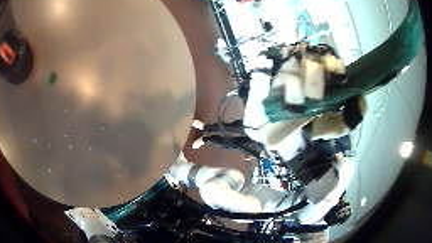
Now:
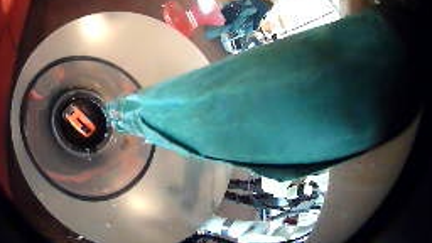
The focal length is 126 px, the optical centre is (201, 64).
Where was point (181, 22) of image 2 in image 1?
out of view
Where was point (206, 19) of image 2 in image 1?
out of view
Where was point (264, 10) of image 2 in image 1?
out of view
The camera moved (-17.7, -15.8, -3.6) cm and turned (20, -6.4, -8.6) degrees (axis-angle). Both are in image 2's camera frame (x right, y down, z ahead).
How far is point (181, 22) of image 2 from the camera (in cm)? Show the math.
Same point in image 1: out of view, so can't triangulate
Estimated depth: about 127.9 cm
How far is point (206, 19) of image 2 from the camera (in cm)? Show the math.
Same point in image 1: out of view, so can't triangulate
Estimated depth: about 134.3 cm
